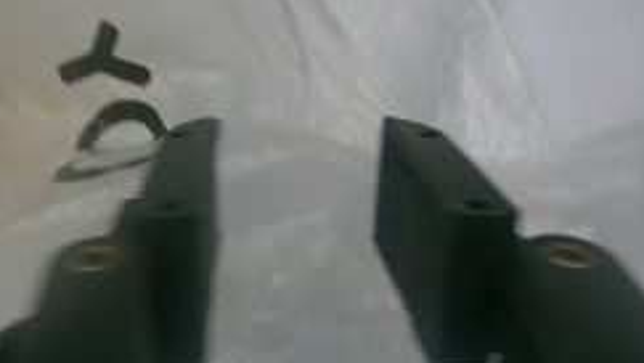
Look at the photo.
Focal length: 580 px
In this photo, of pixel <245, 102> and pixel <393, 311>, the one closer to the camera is pixel <393, 311>.
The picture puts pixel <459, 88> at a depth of 0.19m.
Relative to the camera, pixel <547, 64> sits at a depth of 0.19m.
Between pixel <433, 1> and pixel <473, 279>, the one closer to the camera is pixel <473, 279>.
